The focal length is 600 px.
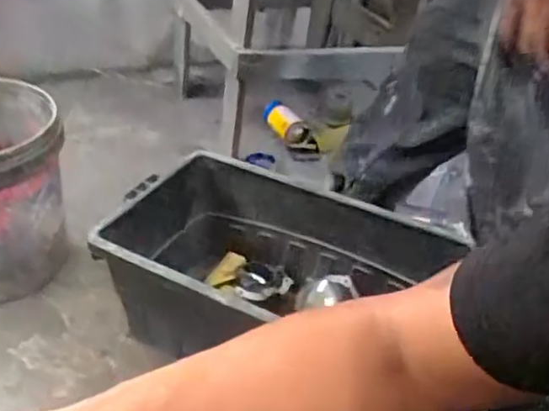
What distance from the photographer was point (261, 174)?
1.04m

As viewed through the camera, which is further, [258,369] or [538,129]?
[538,129]

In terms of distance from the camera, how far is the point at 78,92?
1493 millimetres

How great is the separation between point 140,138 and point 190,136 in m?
0.14

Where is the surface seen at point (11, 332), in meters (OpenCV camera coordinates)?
(-0.449, 0.216, 0.987)

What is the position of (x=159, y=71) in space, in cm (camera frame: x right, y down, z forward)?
(-30.1, -35.0, 158.6)

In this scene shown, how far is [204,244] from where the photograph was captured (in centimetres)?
107.4

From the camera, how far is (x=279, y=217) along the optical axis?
1038 mm

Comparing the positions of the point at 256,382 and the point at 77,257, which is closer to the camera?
the point at 256,382

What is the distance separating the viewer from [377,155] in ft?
3.22

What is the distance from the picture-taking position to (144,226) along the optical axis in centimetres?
104.5

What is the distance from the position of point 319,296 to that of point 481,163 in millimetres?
453

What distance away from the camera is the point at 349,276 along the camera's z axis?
3.262ft

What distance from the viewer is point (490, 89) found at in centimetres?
58.8

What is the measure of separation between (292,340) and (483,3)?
2.152 feet

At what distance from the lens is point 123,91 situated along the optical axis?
153.1 cm

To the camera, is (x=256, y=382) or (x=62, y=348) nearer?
(x=256, y=382)

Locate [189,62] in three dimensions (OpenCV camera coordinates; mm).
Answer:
(-250, -414, 1772)

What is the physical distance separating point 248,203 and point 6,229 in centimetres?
40.0

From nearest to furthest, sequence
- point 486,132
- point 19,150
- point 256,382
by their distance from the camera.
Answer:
point 256,382 < point 486,132 < point 19,150

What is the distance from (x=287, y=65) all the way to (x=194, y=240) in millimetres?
453

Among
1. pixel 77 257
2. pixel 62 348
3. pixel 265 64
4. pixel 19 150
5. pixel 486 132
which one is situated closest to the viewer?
pixel 486 132

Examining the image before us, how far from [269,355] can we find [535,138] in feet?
1.38
